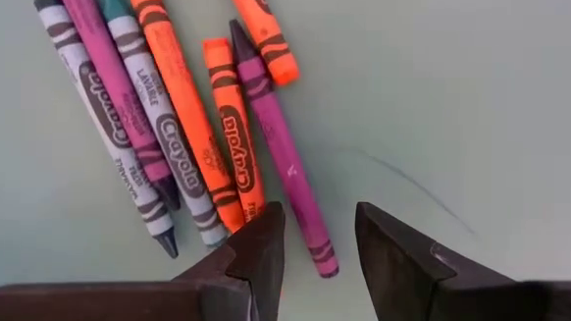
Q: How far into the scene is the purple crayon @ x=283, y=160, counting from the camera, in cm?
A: Around 9.7 cm.
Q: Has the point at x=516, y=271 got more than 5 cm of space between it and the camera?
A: Yes.
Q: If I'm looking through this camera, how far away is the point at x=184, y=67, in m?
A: Around 0.094 m.
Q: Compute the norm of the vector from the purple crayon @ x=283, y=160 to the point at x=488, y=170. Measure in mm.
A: Around 66 mm.
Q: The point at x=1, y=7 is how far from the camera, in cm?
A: Around 9.2 cm.
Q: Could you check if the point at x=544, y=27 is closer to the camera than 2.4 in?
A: No.
